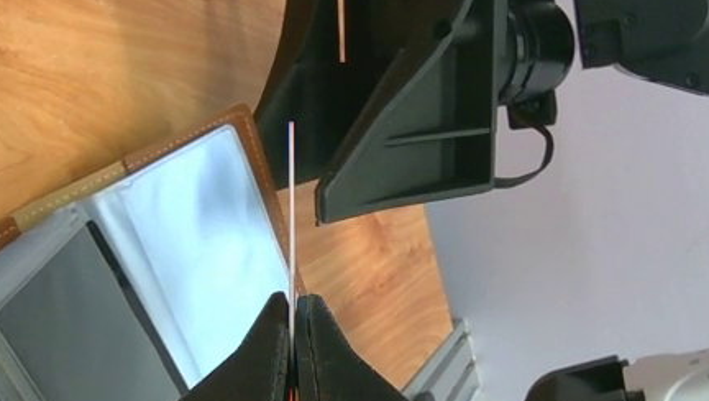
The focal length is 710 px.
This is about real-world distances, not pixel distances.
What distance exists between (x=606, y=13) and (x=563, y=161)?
37.2 cm

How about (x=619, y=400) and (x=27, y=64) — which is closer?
(x=27, y=64)

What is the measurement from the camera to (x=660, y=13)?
32.6 cm

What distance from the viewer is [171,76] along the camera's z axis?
0.992ft

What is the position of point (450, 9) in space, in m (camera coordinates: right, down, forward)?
(0.034, -0.069, 0.262)

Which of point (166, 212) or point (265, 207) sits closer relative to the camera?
point (166, 212)

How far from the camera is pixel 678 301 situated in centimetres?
67.8

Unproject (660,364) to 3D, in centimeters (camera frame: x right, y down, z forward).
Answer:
(16.7, 9.0, 39.7)

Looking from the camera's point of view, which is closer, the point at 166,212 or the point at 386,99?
the point at 166,212

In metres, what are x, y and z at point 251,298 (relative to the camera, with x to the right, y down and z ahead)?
(-0.039, 0.037, 0.264)

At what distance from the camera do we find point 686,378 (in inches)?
14.79

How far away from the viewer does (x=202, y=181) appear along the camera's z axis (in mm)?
248

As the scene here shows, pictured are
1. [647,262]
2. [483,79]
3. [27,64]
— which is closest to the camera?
[27,64]

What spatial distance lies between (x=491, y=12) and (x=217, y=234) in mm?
131

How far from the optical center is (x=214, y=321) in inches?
9.56

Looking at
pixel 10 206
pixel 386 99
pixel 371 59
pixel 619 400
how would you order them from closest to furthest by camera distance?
1. pixel 10 206
2. pixel 386 99
3. pixel 371 59
4. pixel 619 400

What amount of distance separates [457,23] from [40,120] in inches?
5.83

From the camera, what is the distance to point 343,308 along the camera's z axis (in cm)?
42.9

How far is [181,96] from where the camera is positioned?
307mm

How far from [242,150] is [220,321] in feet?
0.216

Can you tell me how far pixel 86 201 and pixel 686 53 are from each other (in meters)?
0.269

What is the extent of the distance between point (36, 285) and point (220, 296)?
0.269 ft

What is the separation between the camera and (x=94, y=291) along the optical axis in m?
0.194
